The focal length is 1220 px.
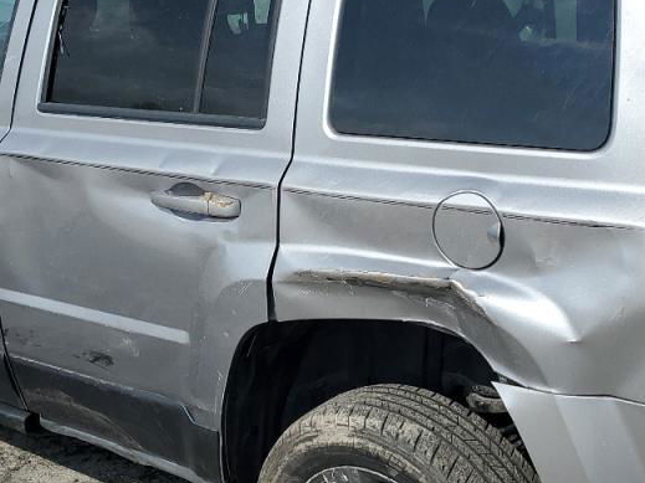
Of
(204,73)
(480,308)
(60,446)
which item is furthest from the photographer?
(60,446)

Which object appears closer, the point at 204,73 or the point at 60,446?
the point at 204,73

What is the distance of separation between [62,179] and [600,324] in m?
1.58

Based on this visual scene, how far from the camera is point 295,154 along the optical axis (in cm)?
282

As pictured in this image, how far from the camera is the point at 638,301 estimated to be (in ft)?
7.58

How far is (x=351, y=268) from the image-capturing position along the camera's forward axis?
2.68m

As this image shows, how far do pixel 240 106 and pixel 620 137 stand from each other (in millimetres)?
1004

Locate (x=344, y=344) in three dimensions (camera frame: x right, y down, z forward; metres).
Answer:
(0.06, 0.26, 3.07)

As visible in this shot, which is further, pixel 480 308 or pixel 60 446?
pixel 60 446

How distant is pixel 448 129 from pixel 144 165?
0.87m

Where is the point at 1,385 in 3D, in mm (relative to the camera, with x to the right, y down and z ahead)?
(-978, 439, 3698)

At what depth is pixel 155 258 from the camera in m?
3.10

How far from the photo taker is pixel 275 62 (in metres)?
2.89

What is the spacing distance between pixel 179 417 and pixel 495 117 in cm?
120

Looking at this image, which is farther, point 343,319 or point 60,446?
point 60,446

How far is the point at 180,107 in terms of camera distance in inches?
123

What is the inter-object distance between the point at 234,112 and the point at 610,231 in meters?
1.05

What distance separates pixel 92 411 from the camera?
3.44 m

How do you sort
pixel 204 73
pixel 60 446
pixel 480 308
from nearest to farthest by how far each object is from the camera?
pixel 480 308 → pixel 204 73 → pixel 60 446

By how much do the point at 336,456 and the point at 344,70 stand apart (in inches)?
34.7

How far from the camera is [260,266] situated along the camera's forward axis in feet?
9.35

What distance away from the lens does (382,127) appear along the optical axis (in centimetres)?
270

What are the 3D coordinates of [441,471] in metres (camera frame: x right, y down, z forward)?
(0.25, 0.49, 2.59)
